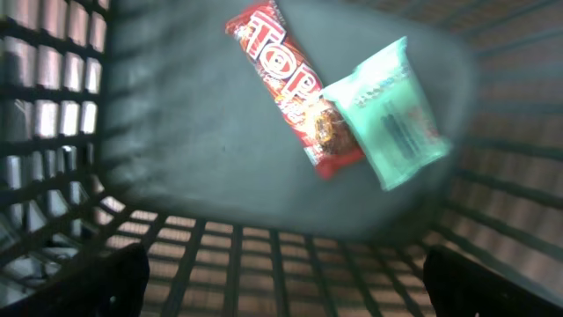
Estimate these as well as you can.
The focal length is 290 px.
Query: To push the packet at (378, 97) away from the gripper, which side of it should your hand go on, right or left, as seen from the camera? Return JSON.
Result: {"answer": "left"}
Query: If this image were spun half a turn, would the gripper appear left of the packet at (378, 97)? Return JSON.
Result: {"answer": "no"}
